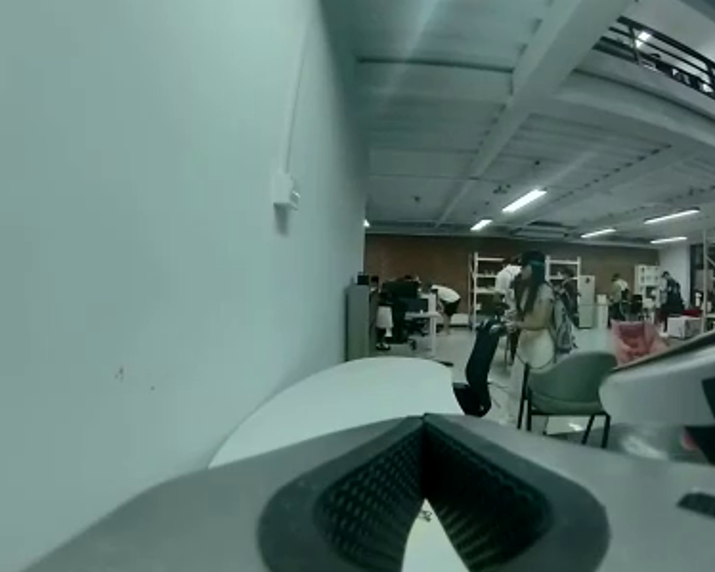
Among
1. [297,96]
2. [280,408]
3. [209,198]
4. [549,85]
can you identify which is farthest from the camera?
[549,85]

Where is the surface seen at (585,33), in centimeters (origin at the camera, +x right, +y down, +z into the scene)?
(103.9, -124.6, 82.1)

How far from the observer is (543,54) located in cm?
107.5

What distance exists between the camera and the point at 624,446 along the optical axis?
1.294m

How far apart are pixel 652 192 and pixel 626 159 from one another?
1.479 metres

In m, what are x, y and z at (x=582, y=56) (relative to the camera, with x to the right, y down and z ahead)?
(1.138, -1.249, 0.974)

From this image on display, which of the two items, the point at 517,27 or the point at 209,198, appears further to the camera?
the point at 517,27

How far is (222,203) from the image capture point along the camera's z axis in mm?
562

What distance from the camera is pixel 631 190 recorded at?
3010 millimetres

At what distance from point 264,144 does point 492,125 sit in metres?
2.456

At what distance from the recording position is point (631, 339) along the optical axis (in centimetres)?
254.0

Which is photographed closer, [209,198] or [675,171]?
[209,198]

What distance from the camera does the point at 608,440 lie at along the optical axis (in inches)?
55.96

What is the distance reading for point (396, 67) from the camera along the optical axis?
1655 mm

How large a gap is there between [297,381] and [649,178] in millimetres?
4726

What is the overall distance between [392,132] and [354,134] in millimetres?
1042

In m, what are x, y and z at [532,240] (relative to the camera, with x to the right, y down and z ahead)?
(2.930, -0.775, 4.246)

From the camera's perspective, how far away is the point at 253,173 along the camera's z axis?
2.173 feet

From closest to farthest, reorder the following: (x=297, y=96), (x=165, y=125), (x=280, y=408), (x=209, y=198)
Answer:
(x=165, y=125) → (x=209, y=198) → (x=280, y=408) → (x=297, y=96)

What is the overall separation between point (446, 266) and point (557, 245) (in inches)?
77.47

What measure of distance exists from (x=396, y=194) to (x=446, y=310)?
208.1 cm

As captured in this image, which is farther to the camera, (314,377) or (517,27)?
(517,27)

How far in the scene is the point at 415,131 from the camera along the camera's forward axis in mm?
2612
